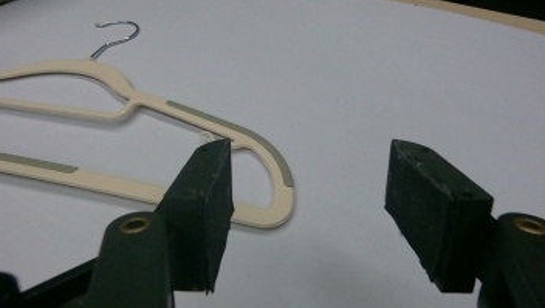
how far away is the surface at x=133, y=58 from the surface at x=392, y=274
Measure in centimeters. 28.0 cm
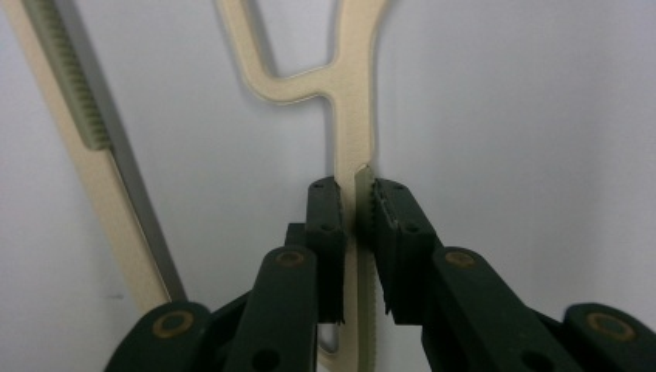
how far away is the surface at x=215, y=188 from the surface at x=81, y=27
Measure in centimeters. 5.5 cm
